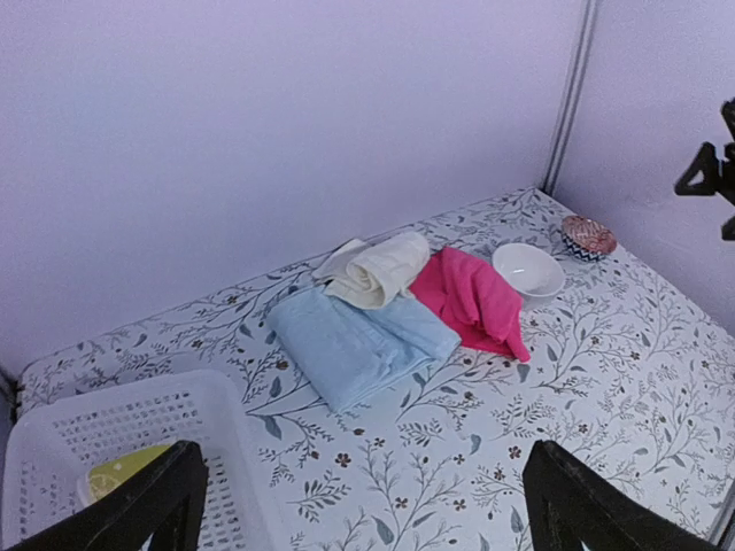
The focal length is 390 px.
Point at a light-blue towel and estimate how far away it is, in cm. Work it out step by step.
Position in the image: (353, 350)
Opposite edges: (297, 362), (422, 304)
Size in the image = √((422 − 297)² + (362 − 304)²) = 138 px
Real size ≈ 18.0 cm
Depth = focal length × real size / size in the image = 390 × 18.0 / 138 = 50.9 cm
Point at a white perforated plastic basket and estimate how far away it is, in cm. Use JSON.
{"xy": [77, 433], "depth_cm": 31.0}
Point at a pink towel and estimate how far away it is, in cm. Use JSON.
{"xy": [457, 286], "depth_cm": 53.0}
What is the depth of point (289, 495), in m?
0.36
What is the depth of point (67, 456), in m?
0.31
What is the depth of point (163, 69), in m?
0.35
